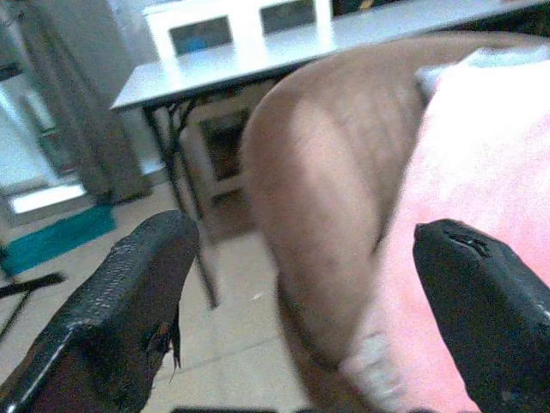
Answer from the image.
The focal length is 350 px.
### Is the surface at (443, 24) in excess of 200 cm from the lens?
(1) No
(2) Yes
(1)

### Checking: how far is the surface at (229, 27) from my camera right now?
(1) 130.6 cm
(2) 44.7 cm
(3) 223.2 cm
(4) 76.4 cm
(1)

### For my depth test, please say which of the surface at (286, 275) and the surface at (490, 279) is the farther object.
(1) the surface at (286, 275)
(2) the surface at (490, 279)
(1)

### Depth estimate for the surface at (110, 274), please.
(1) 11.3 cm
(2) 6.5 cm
(2)

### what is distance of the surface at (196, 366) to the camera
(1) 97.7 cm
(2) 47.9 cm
(1)

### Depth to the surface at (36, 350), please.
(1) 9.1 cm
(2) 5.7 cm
(2)

